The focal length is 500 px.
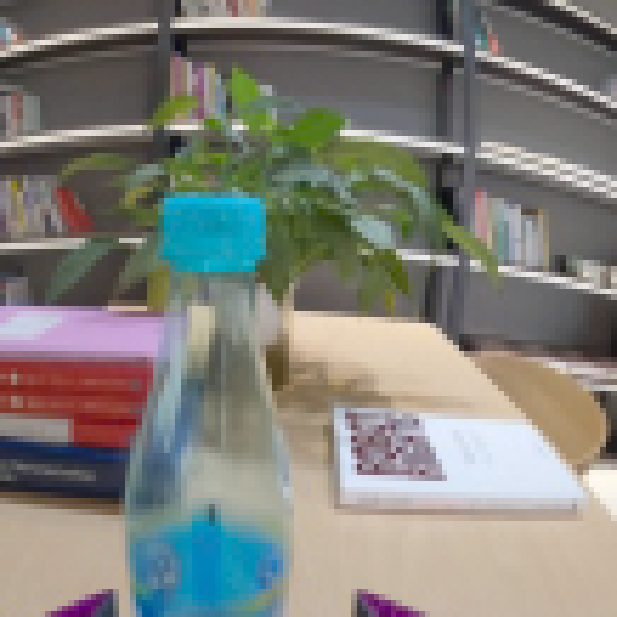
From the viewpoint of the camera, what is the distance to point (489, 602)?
0.274 metres

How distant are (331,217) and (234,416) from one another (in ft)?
1.123

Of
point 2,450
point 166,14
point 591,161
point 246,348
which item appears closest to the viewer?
point 246,348

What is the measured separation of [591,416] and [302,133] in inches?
24.04

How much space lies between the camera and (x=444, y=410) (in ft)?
1.949

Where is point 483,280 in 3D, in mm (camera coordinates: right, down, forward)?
(783, -151, 2114)

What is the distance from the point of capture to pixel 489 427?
0.511 metres

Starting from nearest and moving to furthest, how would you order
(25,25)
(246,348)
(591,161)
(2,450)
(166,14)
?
1. (246,348)
2. (2,450)
3. (166,14)
4. (25,25)
5. (591,161)

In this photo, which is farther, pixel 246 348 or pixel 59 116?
pixel 59 116

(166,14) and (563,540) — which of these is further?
(166,14)

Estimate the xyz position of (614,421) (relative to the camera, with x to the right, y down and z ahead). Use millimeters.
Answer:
(1683, 499, 2243)

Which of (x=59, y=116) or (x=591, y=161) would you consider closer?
(x=59, y=116)

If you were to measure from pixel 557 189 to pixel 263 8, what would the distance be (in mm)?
1447

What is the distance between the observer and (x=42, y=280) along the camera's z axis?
1.986 m

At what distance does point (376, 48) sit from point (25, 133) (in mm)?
1440

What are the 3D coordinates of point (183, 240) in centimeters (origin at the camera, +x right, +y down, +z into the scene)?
(-3.3, -1.9, 13.2)

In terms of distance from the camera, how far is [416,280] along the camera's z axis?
208.9cm

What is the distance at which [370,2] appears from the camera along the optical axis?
1815 mm

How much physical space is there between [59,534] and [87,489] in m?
0.047

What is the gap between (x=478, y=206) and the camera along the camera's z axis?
183.8 centimetres

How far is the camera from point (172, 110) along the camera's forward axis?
0.637 m

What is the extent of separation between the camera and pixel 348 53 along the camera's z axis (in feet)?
6.112

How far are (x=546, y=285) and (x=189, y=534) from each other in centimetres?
232.2
